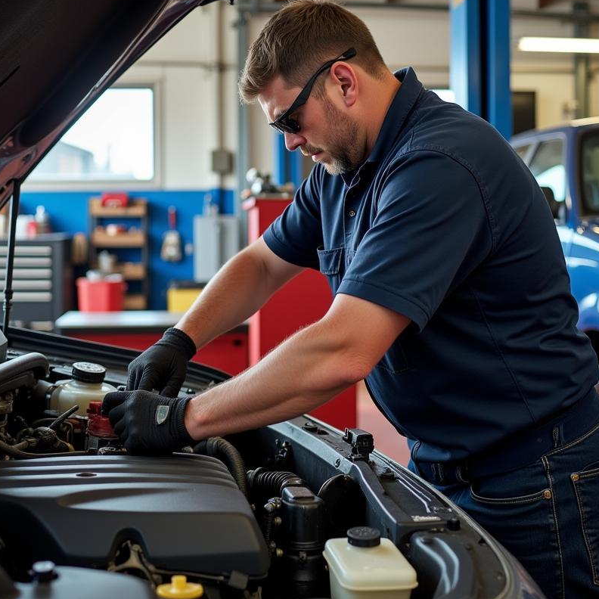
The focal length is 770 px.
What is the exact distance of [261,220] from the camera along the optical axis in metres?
4.14

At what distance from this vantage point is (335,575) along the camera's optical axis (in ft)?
3.19

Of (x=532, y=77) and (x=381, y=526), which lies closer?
(x=381, y=526)

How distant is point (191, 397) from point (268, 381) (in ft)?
0.47

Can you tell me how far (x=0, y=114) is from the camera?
1.45 metres

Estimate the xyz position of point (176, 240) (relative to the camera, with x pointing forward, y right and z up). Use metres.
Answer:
(8.98, -1.44, 0.70)

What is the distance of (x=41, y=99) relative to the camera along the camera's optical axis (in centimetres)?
151

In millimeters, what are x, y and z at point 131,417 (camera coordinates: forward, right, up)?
(1256, -274, -191)

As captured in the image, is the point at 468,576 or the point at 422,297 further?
the point at 422,297

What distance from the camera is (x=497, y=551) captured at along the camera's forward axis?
1024 millimetres

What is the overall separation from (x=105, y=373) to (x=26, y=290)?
6.58 meters

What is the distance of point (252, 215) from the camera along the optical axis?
14.2ft

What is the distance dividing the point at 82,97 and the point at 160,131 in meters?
7.85

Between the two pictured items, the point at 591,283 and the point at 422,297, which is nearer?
the point at 422,297

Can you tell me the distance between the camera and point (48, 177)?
9.09m

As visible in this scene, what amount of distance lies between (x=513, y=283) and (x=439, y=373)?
202 mm

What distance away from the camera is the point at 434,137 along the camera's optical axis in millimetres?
1313

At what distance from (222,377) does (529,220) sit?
862 millimetres

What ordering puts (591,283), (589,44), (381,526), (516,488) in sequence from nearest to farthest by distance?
(381,526) → (516,488) → (591,283) → (589,44)

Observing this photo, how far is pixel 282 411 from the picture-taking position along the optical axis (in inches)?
48.0

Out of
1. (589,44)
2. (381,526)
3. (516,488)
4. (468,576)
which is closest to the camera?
(468,576)

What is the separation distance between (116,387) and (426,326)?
0.74m

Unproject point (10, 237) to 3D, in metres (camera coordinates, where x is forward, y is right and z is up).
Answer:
(1.70, -0.64, 0.14)
